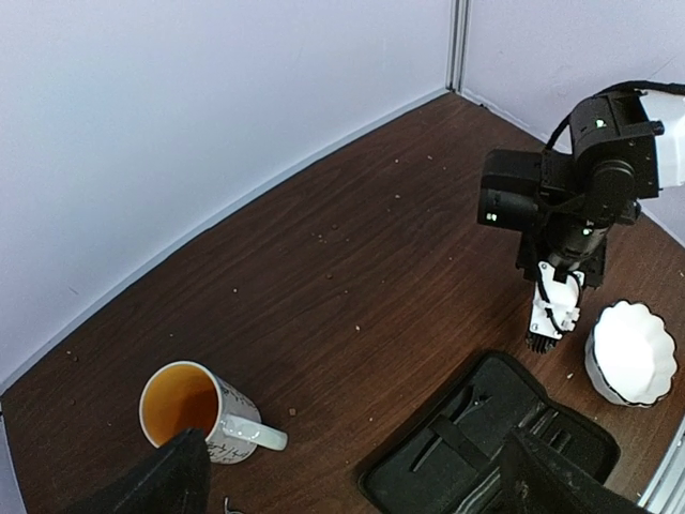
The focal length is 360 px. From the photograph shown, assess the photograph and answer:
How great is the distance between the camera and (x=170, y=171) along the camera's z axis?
0.475m

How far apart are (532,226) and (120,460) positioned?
54.2 cm

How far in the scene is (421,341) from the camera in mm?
420

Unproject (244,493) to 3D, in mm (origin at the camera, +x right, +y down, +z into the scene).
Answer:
(-119, 250, 335)

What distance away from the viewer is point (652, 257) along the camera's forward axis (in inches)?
17.57

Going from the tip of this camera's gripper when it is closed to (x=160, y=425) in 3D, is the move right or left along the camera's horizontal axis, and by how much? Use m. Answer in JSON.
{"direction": "left", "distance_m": 0.187}

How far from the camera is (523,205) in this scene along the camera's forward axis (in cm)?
27.7

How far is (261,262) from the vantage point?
19.89 inches

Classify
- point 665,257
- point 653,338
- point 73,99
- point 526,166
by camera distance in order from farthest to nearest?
point 665,257 → point 653,338 → point 73,99 → point 526,166

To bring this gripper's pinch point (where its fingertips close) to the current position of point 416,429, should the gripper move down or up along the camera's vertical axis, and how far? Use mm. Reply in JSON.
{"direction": "down", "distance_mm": 115}

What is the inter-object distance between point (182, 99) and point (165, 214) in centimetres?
18.4

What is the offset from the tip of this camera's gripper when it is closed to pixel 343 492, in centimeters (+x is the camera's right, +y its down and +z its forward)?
(-1.0, 18.4, 23.8)

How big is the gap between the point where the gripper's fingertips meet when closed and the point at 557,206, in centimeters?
25.2

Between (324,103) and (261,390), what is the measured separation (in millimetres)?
471

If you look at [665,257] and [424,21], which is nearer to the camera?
[665,257]

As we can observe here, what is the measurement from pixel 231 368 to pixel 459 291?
305 mm

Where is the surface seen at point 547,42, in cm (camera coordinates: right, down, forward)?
(37.0, -42.5, 52.1)

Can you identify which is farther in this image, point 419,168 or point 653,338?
point 419,168

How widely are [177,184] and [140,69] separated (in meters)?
0.190

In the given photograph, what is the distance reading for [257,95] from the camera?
490mm

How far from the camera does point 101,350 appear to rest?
0.444 meters

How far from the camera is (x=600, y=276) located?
32.4 centimetres

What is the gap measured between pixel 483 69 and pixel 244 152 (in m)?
0.553

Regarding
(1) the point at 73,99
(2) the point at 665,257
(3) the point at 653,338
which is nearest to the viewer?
(1) the point at 73,99

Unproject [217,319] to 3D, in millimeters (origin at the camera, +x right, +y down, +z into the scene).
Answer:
(-180, 70, 460)

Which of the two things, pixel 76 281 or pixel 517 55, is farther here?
pixel 517 55

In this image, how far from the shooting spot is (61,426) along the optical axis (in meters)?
0.377
